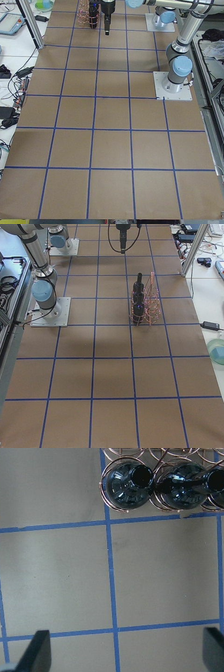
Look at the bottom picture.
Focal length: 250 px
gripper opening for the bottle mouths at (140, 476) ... 2.6 cm
